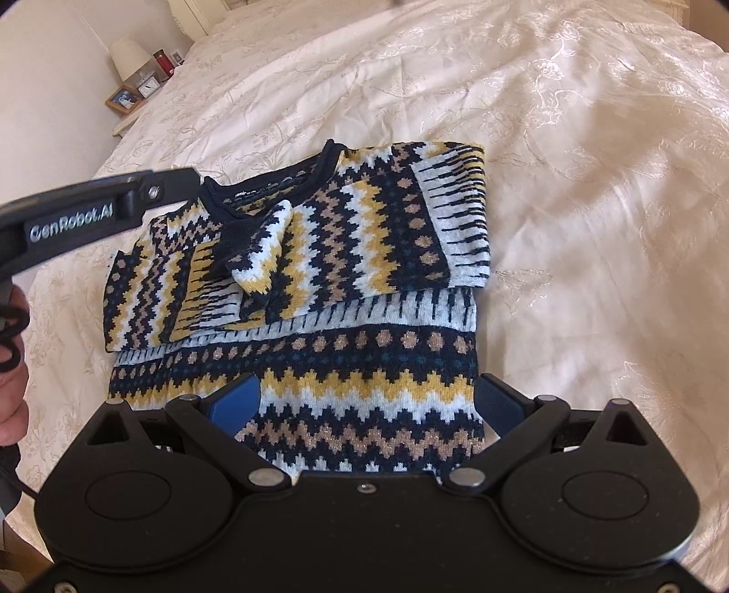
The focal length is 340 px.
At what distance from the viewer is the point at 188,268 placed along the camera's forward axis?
0.34m

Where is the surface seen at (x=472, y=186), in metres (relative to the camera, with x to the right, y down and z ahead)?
(0.085, -0.093, 0.261)

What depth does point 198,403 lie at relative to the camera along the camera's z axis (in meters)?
0.09

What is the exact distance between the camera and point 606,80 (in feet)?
0.96

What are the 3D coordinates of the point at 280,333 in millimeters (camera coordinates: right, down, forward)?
(-73, 27, 273)

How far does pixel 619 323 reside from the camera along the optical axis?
18.8cm

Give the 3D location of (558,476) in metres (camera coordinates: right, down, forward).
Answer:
(0.036, 0.034, 0.051)

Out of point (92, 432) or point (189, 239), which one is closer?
point (92, 432)

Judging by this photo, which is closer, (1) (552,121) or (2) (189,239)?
(1) (552,121)

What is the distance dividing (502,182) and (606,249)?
10.9 cm

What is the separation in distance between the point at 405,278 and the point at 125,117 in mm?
2011

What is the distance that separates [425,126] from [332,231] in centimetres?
16.0

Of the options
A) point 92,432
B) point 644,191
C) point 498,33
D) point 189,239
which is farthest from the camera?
point 498,33

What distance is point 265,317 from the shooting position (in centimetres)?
27.6

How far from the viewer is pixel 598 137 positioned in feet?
0.83

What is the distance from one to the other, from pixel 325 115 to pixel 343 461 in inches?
16.26

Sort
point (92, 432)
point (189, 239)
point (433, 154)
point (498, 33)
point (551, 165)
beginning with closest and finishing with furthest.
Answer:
point (92, 432) < point (551, 165) < point (433, 154) < point (189, 239) < point (498, 33)

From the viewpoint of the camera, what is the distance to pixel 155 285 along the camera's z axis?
0.34 meters

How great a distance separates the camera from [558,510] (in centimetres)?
4.3

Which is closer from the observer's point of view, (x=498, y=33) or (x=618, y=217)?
(x=618, y=217)

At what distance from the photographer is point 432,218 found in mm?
265

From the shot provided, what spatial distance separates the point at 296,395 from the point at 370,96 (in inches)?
14.34

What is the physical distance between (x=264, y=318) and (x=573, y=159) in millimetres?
312
